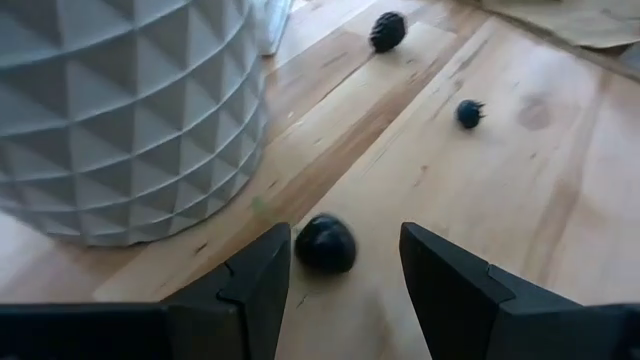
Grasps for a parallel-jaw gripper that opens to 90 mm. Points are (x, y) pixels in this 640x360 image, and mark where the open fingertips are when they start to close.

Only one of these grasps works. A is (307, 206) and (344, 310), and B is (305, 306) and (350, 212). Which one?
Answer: B

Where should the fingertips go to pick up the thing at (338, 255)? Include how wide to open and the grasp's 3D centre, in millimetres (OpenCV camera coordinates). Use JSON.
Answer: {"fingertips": [[280, 294], [362, 218]], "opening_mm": 48, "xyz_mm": [1, 29, 135]}

